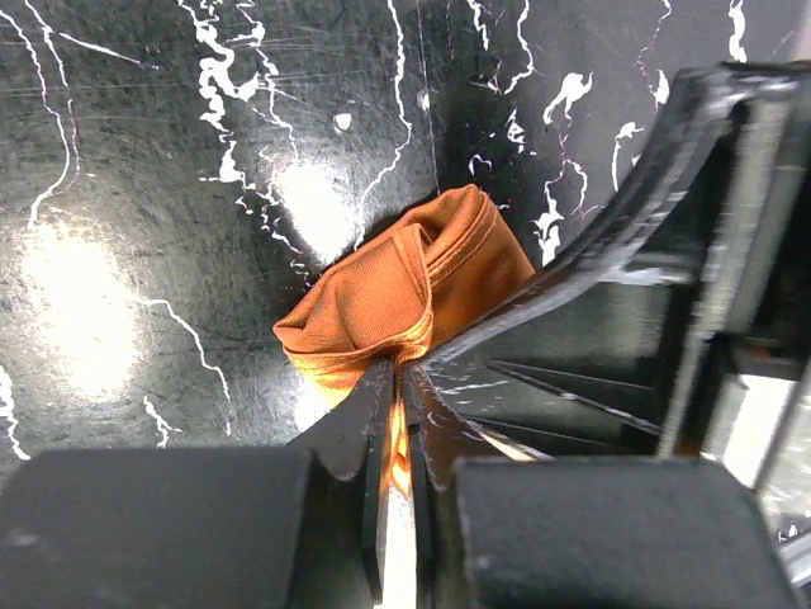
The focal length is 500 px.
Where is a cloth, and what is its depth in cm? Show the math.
Location: (449, 260)
Edge pixels: (297, 370), (503, 221)
Apparent size = sqrt((503 - 297)^2 + (370 - 221)^2) = 254 px
True size: about 7.8 cm
Distance = focal length * true size / apparent size = 500 * 7.8 / 254 = 15.4 cm
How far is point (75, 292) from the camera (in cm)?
13.8
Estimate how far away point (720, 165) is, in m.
0.088
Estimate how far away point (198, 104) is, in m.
0.135
